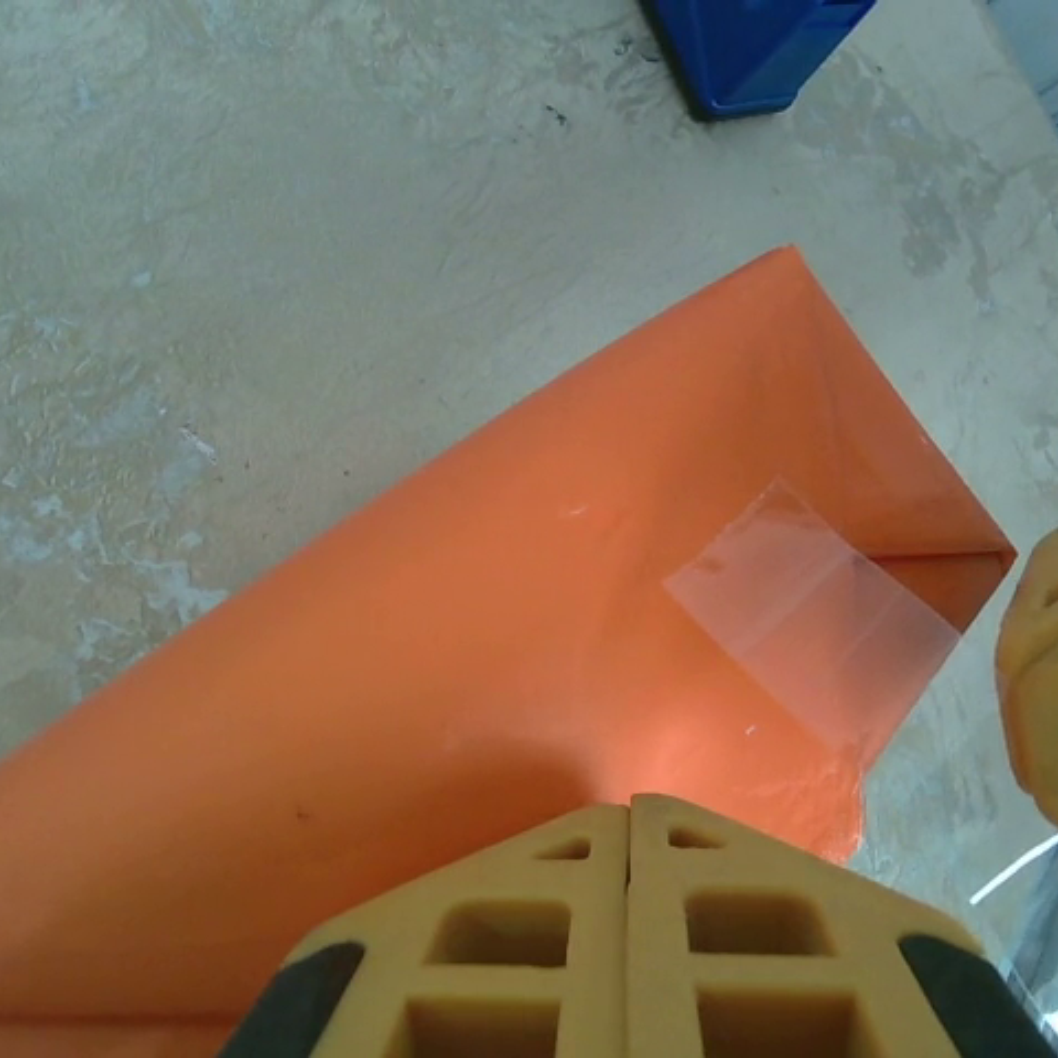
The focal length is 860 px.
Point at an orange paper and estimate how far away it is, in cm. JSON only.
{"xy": [479, 662], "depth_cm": 9.0}
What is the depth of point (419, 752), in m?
0.085
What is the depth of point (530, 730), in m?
0.092
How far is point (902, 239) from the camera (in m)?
0.423
